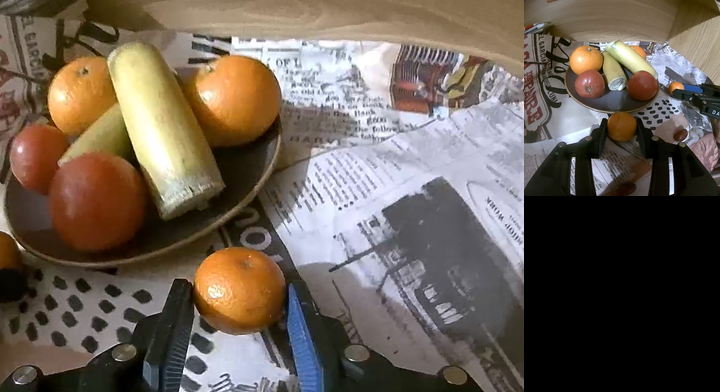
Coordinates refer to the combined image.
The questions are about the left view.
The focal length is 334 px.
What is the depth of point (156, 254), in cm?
14.8
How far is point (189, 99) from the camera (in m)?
0.18
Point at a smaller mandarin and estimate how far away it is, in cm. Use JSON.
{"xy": [239, 288], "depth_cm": 10.8}
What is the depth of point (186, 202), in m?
0.15
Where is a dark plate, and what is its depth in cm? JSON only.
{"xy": [246, 177], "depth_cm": 17.8}
